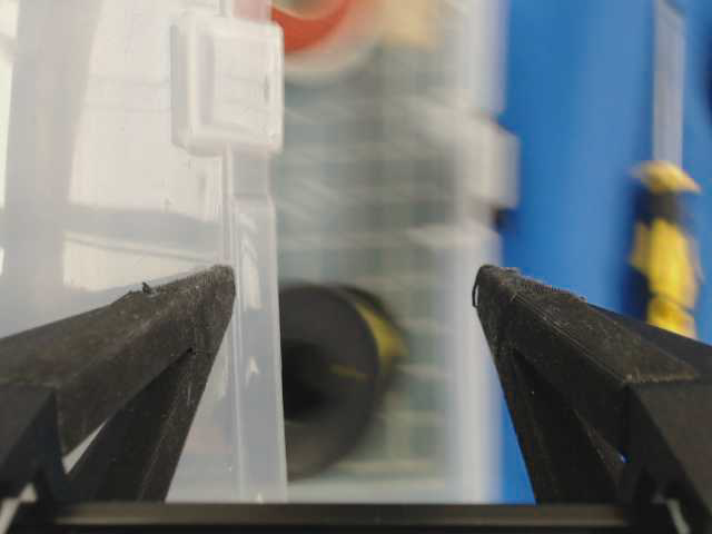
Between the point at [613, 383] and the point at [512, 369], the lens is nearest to the point at [613, 383].
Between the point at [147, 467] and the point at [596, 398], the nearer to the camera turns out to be the point at [596, 398].
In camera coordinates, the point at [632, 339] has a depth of 10.9 cm.
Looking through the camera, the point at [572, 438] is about 12.9 cm away.
